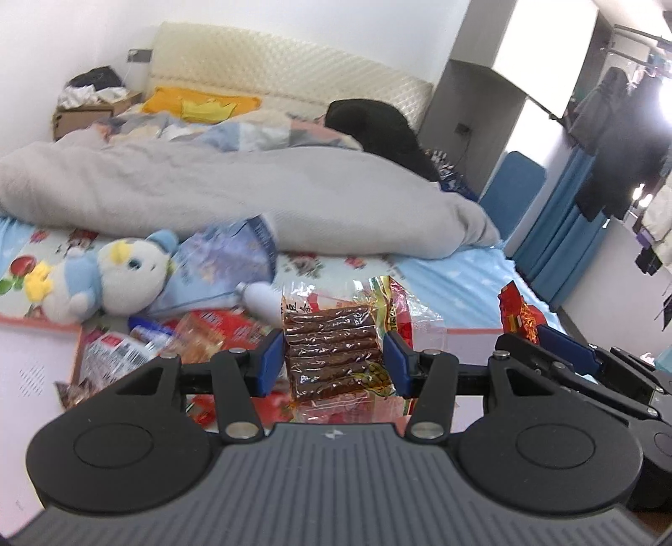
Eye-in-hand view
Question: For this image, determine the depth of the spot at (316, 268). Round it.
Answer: 27 in

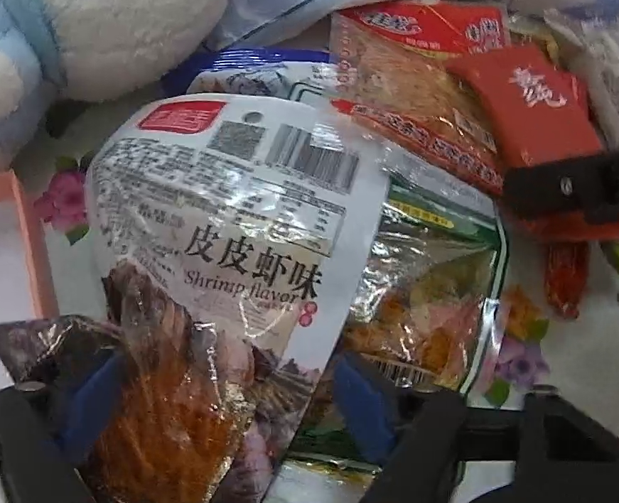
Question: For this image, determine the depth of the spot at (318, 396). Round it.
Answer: 6 in

